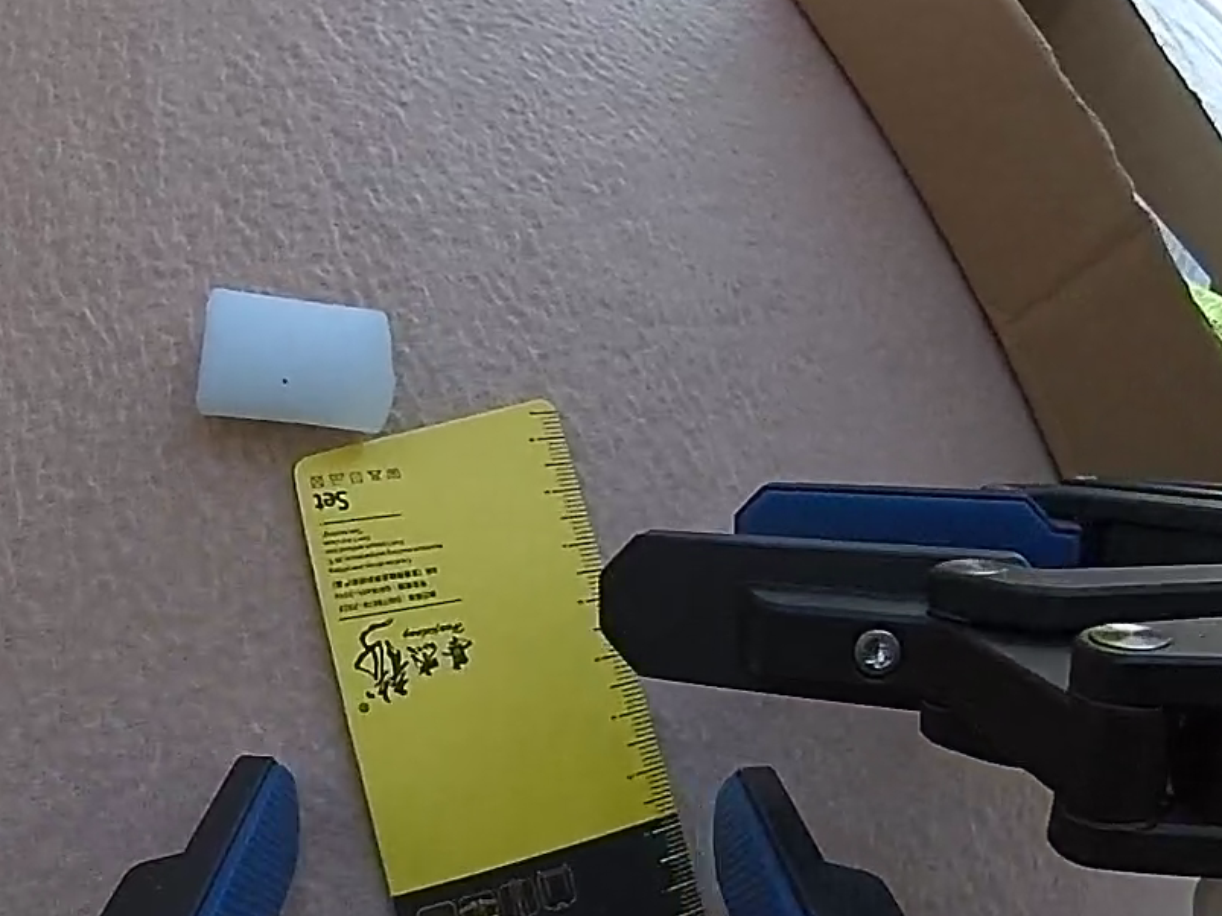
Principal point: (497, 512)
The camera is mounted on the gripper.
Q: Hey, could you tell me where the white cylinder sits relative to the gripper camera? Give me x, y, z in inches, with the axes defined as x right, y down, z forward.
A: (-1.3, -1.0, 5.5)
